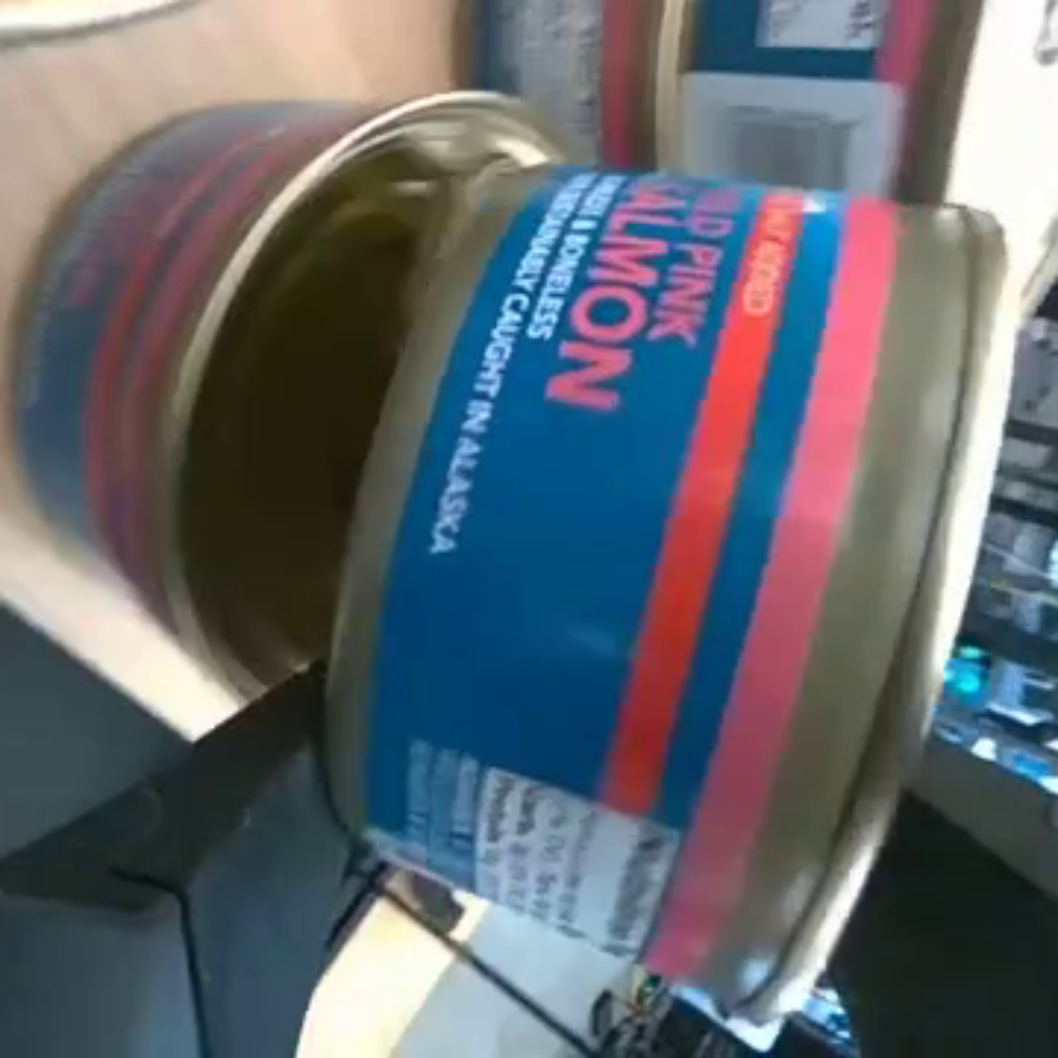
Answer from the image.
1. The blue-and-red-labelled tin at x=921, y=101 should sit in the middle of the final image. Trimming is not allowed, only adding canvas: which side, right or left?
right
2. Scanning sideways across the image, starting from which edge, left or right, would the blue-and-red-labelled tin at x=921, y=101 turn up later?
left
